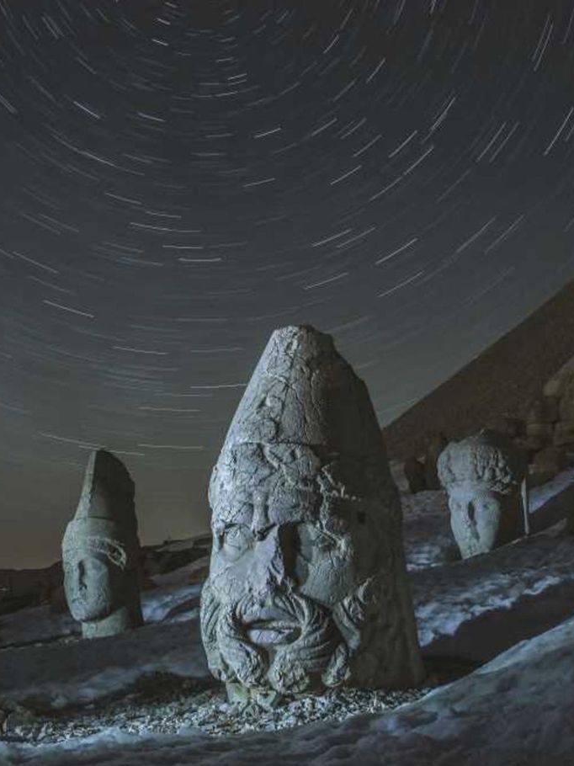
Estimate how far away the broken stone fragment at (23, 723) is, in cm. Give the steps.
Edge pixels: (3, 723), (44, 723)
Actual size ~ 34.9 cm
Size in pixels = 44 - 3 = 41 px
Focal length ~ 970 px
Depth = focal length * actual size / size in pixels = 970 * 34.9 / 41 = 825.7 cm
